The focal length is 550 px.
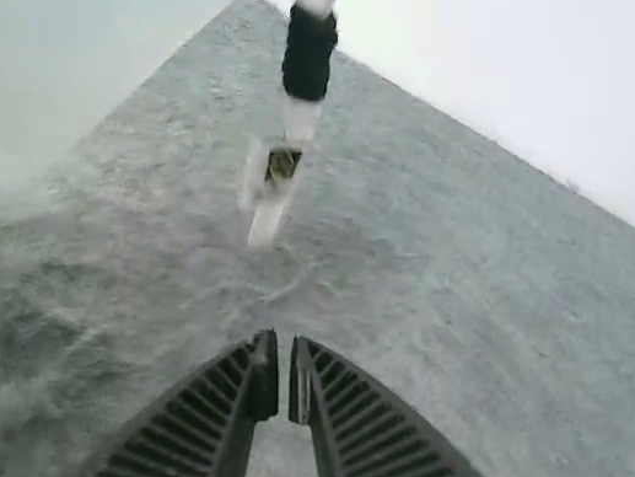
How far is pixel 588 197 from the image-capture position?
405 millimetres

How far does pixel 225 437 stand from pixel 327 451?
0.058 ft

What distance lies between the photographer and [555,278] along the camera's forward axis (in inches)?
13.11

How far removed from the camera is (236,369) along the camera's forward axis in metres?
0.12

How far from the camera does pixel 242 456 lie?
10.9 centimetres

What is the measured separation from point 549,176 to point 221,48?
0.25 m

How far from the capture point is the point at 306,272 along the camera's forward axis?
288mm

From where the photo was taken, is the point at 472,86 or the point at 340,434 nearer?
the point at 340,434

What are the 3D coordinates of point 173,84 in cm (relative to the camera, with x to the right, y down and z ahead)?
(-9.1, -9.8, 35.3)

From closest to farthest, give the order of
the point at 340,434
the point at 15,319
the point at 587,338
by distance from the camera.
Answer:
1. the point at 340,434
2. the point at 15,319
3. the point at 587,338

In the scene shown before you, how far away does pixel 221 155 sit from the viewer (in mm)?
325

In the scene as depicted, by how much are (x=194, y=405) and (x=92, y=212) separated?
0.658 feet

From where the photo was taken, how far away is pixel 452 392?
0.27 metres

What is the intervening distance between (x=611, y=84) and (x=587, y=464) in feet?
0.77

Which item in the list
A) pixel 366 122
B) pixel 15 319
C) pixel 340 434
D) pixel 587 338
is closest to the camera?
pixel 340 434

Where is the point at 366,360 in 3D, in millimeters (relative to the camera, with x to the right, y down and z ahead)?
(24, 59, 266)

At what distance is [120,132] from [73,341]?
13.0 cm

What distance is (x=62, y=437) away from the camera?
0.21 meters

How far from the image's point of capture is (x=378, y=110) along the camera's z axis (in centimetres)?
39.4

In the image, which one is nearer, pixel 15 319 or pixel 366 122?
pixel 15 319

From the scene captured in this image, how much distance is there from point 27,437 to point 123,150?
156 mm

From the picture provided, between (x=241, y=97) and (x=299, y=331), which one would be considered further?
(x=241, y=97)

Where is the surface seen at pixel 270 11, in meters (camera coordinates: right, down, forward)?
(-0.037, -0.179, 0.439)
